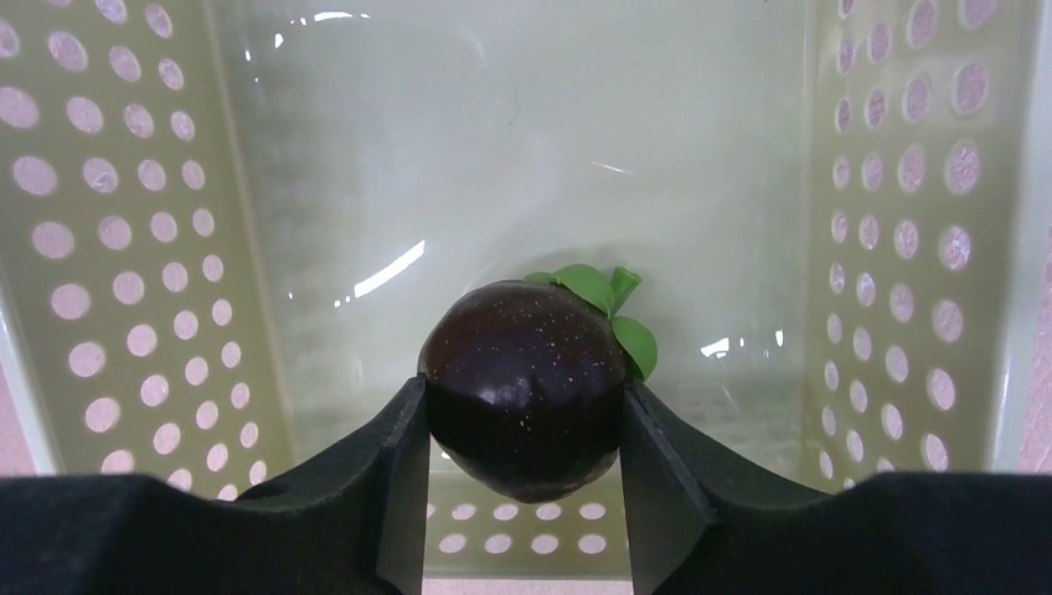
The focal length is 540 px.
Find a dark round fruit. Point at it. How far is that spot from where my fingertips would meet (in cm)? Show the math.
Where the fingertips would meet: pixel (528, 400), depth: about 14.8 cm
Dark round fruit: pixel (524, 368), depth: about 12.6 cm
Ahead = object depth - fingertip depth = 12.6 - 14.8 = -2.2 cm
Right of the fingertips: about -0.1 cm
Down from the fingertips: about -1.1 cm
Total distance = sqrt(ahead^2 + right^2 + down^2) = sqrt((-2.2)^2 + (-0.1)^2 + (-1.1)^2) = 2.5 cm
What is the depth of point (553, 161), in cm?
17.5
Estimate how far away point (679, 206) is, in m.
0.174
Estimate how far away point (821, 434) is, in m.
0.171
